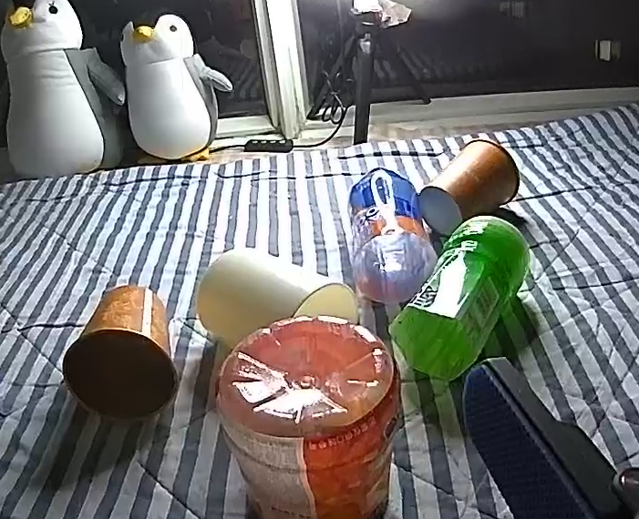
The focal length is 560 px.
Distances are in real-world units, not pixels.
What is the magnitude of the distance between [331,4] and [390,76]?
0.15 meters

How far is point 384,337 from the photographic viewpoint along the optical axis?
16.16 inches

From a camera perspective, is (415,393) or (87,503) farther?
(415,393)

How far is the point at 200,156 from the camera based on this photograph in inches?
30.43

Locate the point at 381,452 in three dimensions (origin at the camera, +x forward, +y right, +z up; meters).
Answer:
(0.247, 0.030, -0.089)

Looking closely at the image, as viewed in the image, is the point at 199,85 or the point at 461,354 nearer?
the point at 461,354

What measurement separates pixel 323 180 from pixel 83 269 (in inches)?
11.38

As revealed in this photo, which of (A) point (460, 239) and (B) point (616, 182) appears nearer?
(A) point (460, 239)

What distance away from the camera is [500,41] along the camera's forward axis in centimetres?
80.1

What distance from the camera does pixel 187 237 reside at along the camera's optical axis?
1.845 ft

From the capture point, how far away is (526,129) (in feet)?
2.27

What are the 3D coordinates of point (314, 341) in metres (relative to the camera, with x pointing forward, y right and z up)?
(0.269, -0.002, -0.040)

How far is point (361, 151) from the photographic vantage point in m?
0.69

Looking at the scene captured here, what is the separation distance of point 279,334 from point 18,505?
0.642ft

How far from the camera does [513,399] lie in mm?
100

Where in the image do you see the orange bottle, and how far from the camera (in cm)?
[312, 427], 22.4 cm

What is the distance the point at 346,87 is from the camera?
752 millimetres

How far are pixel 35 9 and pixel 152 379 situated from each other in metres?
0.56
